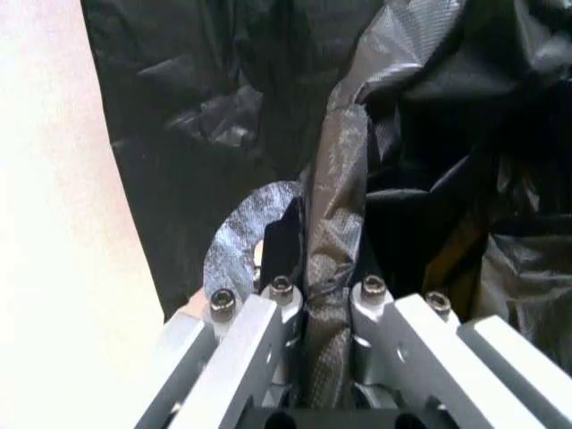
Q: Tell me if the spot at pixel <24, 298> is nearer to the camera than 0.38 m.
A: yes
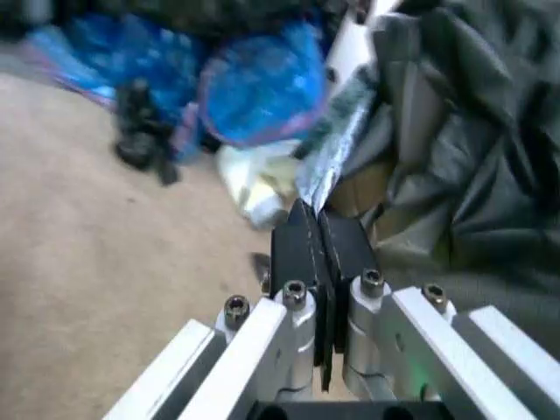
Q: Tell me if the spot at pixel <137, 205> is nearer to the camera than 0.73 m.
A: yes
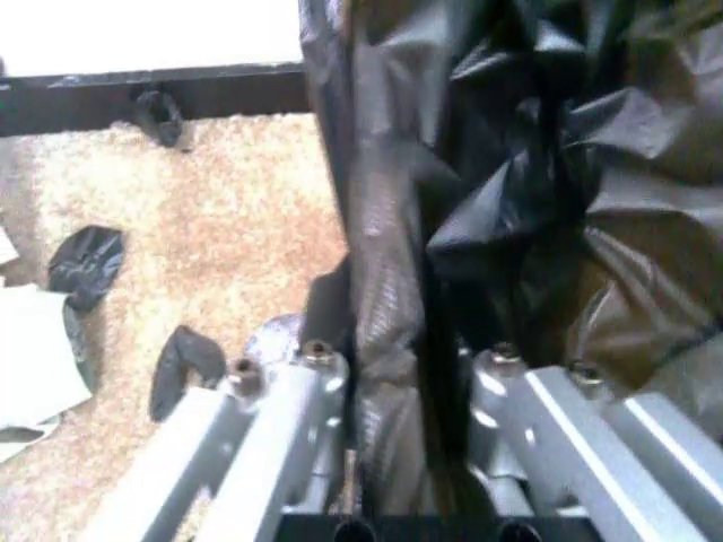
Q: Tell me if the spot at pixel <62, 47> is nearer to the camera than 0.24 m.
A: no
